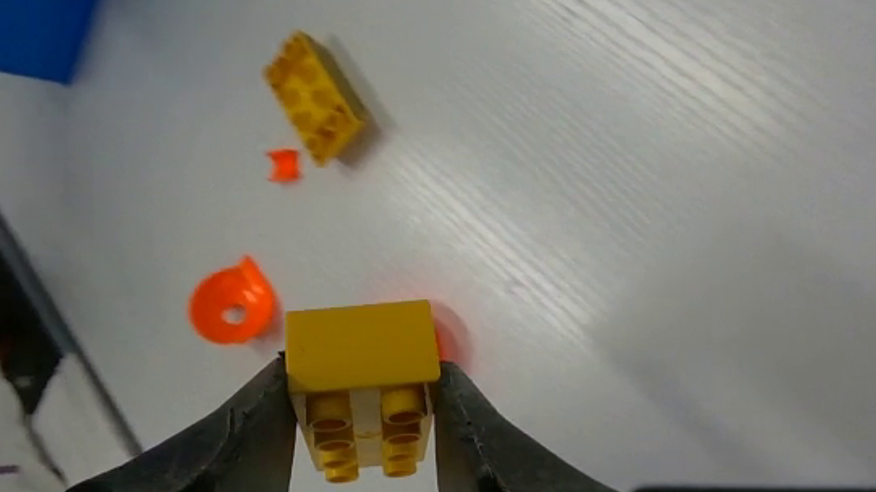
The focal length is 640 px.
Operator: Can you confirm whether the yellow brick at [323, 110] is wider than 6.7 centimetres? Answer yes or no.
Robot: no
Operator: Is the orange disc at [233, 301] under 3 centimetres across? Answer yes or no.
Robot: no
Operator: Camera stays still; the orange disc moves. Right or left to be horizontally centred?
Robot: right
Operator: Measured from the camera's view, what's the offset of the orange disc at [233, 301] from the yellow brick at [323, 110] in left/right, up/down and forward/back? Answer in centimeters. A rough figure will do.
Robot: 6 centimetres left, then 9 centimetres down, then 6 centimetres forward
